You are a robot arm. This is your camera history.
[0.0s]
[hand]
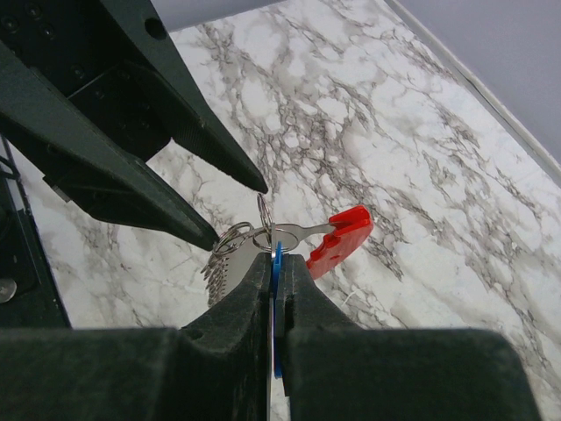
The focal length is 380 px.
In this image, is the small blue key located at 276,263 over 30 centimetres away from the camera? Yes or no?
No.
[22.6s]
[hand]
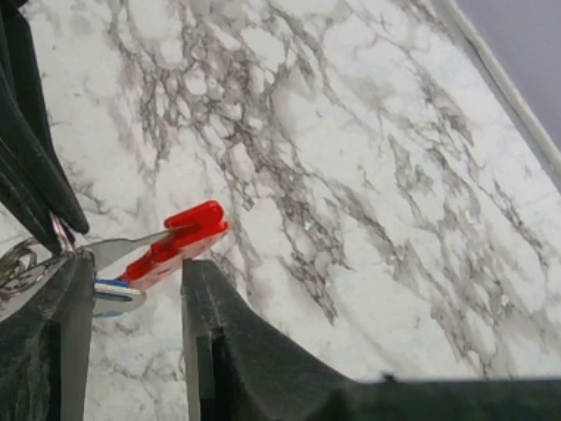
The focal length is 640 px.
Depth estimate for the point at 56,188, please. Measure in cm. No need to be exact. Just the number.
16
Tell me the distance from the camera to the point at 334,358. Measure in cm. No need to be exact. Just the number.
55
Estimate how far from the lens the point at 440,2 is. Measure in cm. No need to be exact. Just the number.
81
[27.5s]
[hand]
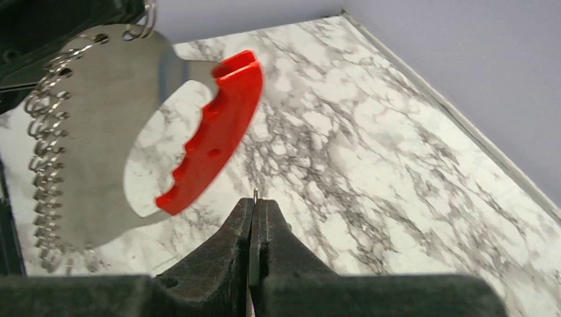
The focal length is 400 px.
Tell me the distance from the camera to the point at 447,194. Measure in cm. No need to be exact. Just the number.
62
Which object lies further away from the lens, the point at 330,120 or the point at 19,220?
point at 330,120
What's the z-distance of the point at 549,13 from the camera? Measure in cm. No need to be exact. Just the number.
59
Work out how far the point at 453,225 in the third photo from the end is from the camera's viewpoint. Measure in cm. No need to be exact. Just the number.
53
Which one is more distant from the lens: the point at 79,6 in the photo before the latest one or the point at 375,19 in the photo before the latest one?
point at 375,19 in the photo before the latest one
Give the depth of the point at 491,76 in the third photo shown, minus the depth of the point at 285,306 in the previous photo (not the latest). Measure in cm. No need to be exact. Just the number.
14
